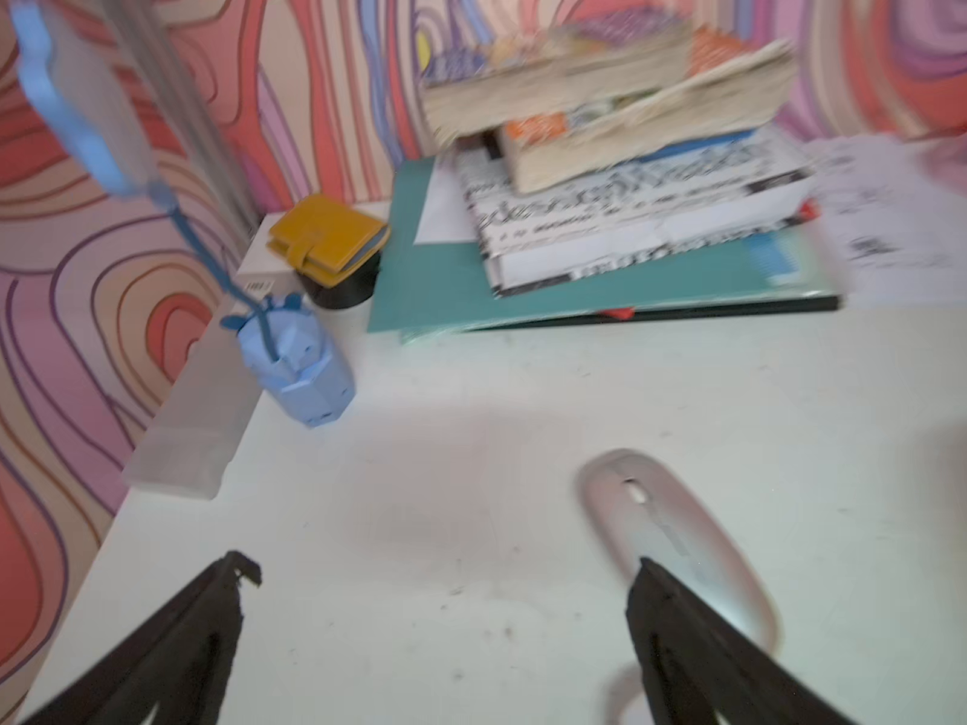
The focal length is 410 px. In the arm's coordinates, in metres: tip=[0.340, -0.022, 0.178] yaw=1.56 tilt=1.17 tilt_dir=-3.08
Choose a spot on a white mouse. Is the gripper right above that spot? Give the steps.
White mouse: pixel (650, 519)
Where the gripper would land: (484, 661)
Gap right in the image ≈ 0.103 m
Gap up in the image ≈ 0.060 m
Image right, in the arm's axes = (cos(yaw), sin(yaw)) = (cos(1.56), sin(1.56)) = (0.011, 1.000)
Image up, in the arm's axes = (-sin(yaw), cos(yaw)) = (-1.000, 0.011)
Move = gap right * image right + gap up * image up = 0.103 * (0.011, 1.000) + 0.060 * (-1.000, 0.011) = (-0.059, 0.104) m
Target = tip + move = (0.340, -0.022) + (-0.059, 0.104) = (0.281, 0.082) m
Length of the move = sqrt((-0.059)^2 + 0.104^2) = 0.120 m
Lined up (within 0.02 m)? 0.120 >= 0.02, so no
